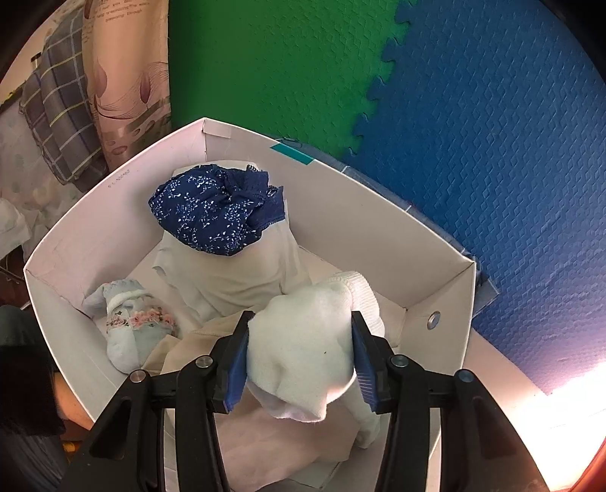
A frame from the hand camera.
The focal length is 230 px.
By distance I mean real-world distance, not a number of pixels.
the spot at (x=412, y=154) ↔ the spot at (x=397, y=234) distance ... 22.2 cm
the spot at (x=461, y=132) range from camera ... 24.7 cm
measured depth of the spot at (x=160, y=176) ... 18.7 cm
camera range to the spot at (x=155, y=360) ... 14.1 cm
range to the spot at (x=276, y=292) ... 20.7 cm
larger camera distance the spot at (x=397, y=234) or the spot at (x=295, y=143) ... the spot at (x=295, y=143)
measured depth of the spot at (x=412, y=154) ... 32.2 cm
